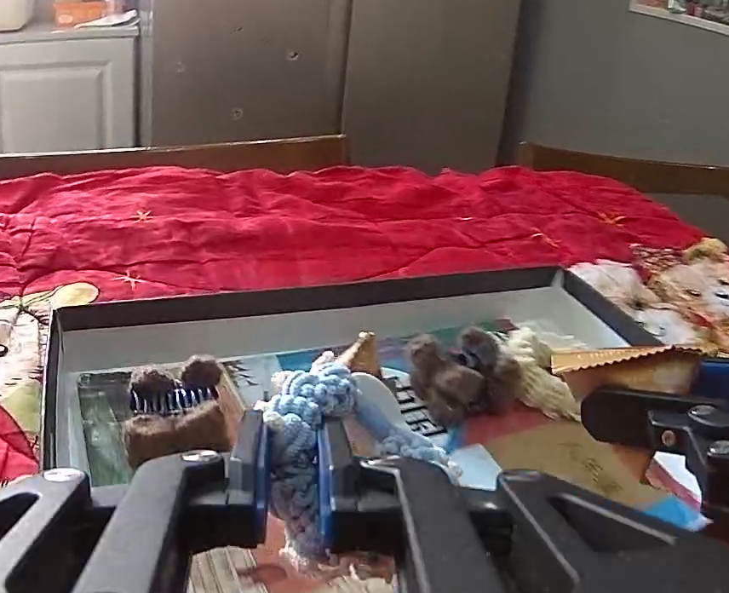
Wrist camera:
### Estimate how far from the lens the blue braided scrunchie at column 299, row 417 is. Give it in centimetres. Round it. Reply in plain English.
It's 15cm away.

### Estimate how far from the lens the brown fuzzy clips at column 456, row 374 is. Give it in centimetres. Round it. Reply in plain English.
It's 30cm away.

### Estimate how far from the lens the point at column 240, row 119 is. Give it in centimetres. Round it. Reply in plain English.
It's 136cm away.

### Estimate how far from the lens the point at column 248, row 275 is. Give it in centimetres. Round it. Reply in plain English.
It's 43cm away.

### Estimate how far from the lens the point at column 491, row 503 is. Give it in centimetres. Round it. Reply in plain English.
It's 9cm away.

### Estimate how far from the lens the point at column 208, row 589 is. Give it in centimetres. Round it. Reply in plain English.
It's 21cm away.

